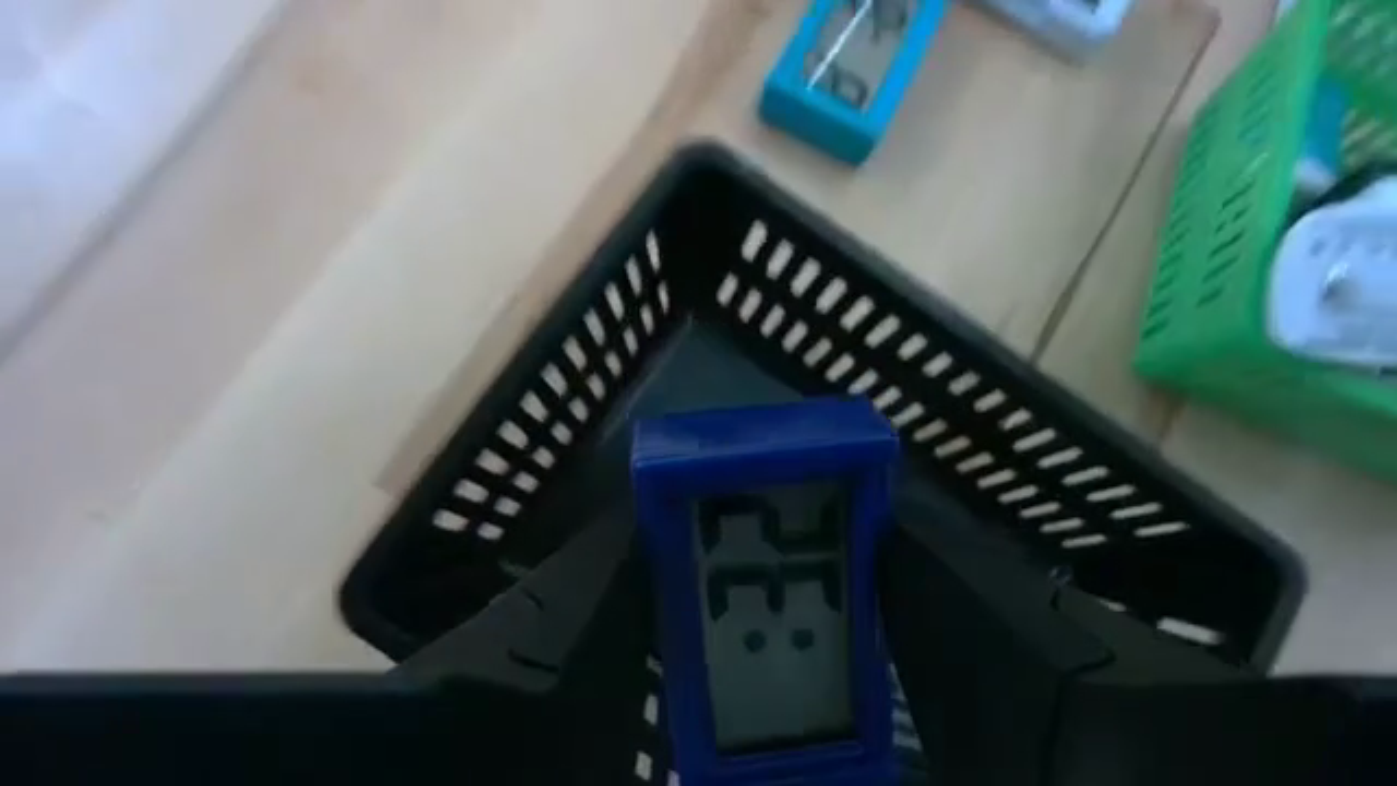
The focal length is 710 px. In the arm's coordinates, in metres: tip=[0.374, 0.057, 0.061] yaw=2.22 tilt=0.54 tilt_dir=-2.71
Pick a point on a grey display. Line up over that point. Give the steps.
Grey display: pixel (765, 568)
Spot straight below the gripper: (770, 523)
Gap right in the picture ≈ -0.004 m
Gap up in the picture ≈ -0.006 m
Picture right, in the arm's axes = (cos(yaw), sin(yaw)) = (cos(2.22), sin(2.22)) = (-0.605, 0.797)
Picture up, in the arm's axes = (-sin(yaw), cos(yaw)) = (-0.797, -0.605)
Move = gap right * picture right + gap up * picture up = -0.004 * (-0.605, 0.797) + (-0.006) * (-0.797, -0.605) = (0.007, 0.000) m
New position = tip + move = (0.374, 0.057) + (0.007, 0.000) = (0.381, 0.057) m
Length of the move = sqrt(0.007^2 + 0.000^2) = 0.007 m
Lined up already (within 0.02 m)? 0.007 < 0.02, so yes
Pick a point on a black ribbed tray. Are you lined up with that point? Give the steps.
Black ribbed tray: pixel (546, 326)
Spot straight below the gripper: (770, 523)
Gap right in the picture ≈ -0.038 m
Gap up in the picture ≈ 0.036 m
Picture right, in the arm's axes = (cos(yaw), sin(yaw)) = (cos(2.22), sin(2.22)) = (-0.605, 0.797)
Picture up, in the arm's axes = (-sin(yaw), cos(yaw)) = (-0.797, -0.605)
Move = gap right * picture right + gap up * picture up = -0.038 * (-0.605, 0.797) + 0.036 * (-0.797, -0.605) = (-0.006, -0.052) m
New position = tip + move = (0.374, 0.057) + (-0.006, -0.052) = (0.368, 0.005) m
Length of the move = sqrt((-0.006)^2 + (-0.052)^2) = 0.052 m
Lined up (within 0.02 m)? 0.052 >= 0.02, so no
